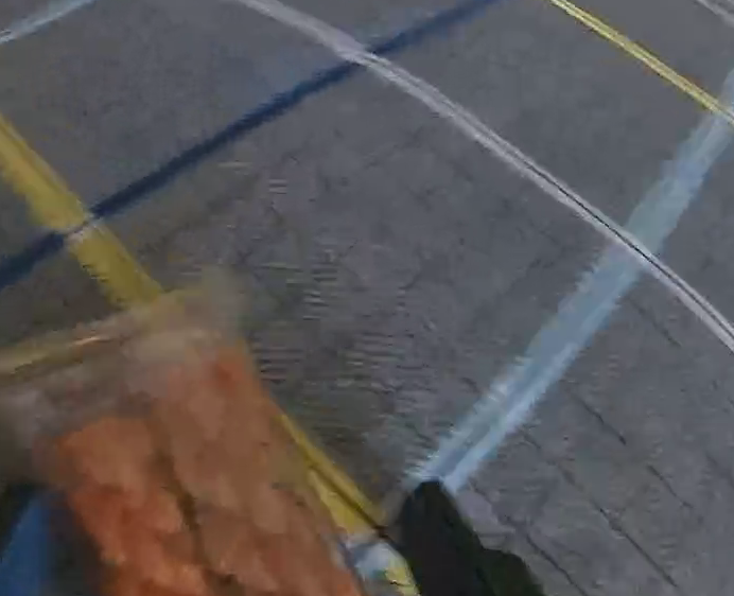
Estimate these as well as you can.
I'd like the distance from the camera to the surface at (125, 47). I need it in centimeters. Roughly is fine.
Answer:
19 cm.
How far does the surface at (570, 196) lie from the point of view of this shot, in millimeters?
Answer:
183 mm.
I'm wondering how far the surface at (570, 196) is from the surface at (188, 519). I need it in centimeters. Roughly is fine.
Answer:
14 cm.
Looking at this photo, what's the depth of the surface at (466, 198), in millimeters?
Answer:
174 mm.
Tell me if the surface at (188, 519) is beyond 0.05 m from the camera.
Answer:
Yes.
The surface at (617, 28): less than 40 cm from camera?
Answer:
Yes.
